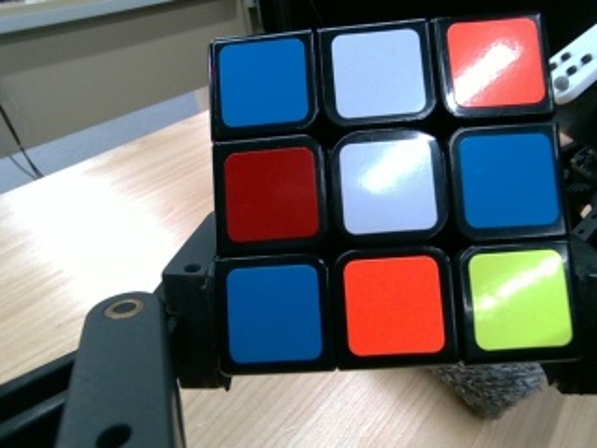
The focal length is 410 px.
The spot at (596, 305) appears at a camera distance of 0.070 m.
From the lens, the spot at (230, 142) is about 0.082 m away.
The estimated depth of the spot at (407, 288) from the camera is 0.073 m.
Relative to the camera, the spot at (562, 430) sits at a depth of 0.174 m.
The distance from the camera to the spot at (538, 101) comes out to 0.073 m.
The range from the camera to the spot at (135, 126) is 1.656 m.
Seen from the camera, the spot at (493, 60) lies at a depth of 0.075 m.
